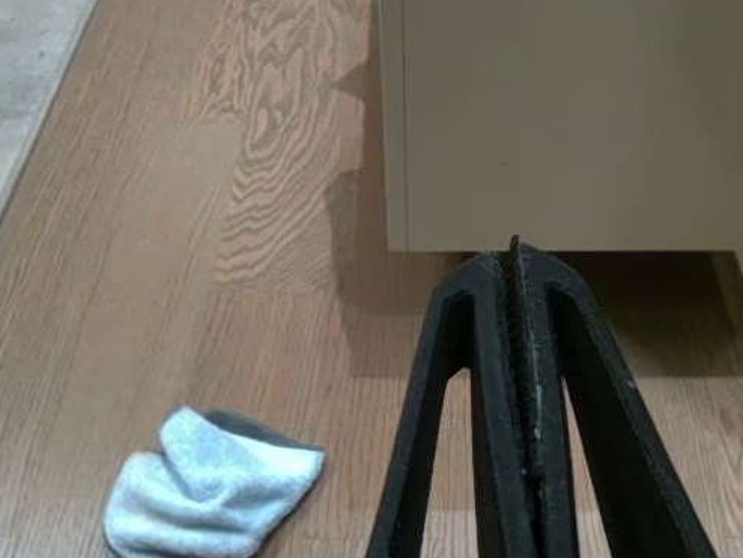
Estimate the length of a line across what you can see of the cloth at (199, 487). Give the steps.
Real size ≈ 12.6 cm
Edges: (157, 453), (263, 540)
Size in the image = √((263 - 157)² + (540 - 453)²) = 137 px
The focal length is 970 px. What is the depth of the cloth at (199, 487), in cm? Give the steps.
Depth = focal length · real size / size in the image = 970 · 12.6 / 137 = 89.2 cm
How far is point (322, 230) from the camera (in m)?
1.134
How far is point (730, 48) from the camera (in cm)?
80.4
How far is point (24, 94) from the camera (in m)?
1.312
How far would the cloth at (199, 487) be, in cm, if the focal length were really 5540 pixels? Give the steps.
Depth = focal length · real size / size in the image = 5540 · 12.6 / 137 = 509.5 cm
